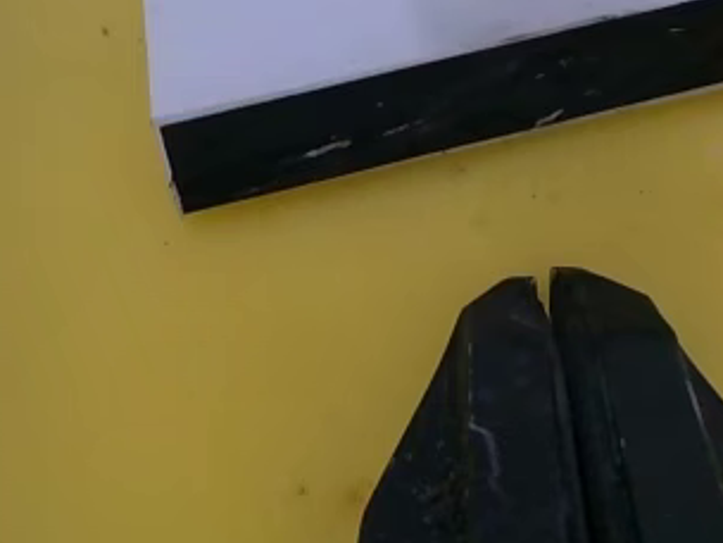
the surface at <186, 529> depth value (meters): 0.098
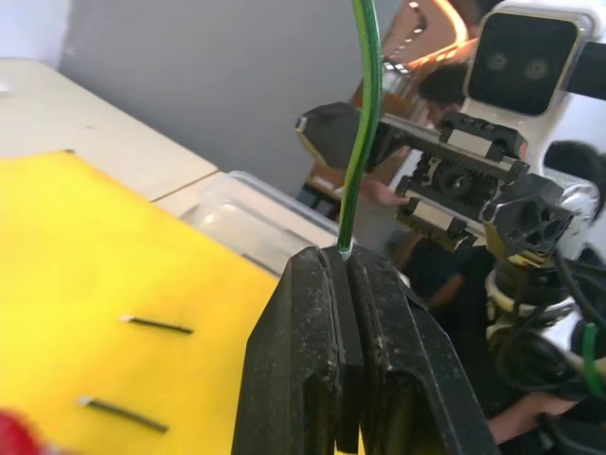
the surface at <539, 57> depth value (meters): 0.159
